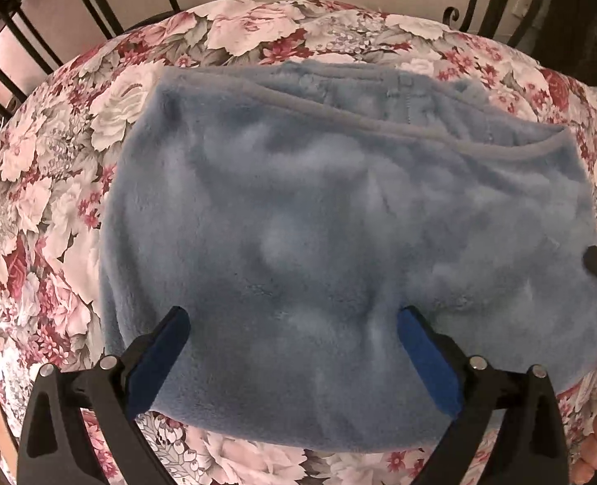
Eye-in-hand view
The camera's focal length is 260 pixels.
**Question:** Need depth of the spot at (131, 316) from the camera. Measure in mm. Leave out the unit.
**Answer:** 112

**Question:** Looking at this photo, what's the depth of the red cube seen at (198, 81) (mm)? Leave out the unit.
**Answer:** no red cube in this image

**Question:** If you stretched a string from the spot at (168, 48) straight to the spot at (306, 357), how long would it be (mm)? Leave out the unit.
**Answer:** 277

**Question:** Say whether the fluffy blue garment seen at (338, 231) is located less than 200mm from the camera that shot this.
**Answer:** yep

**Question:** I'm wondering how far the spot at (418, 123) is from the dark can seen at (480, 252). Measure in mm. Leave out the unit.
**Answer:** no dark can visible

